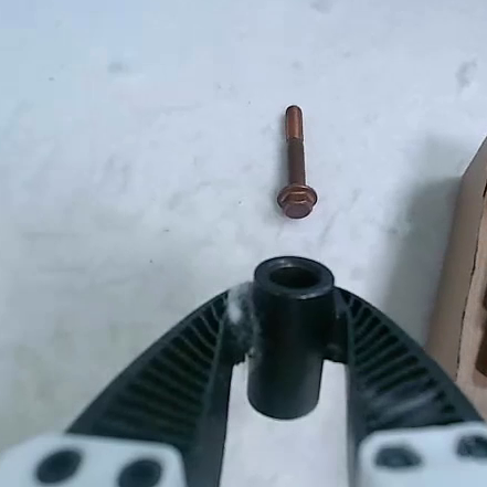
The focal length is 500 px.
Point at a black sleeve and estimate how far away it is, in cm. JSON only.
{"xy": [292, 339], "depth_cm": 11.8}
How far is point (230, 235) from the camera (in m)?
0.256
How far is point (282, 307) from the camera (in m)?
0.114
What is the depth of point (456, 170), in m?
0.297
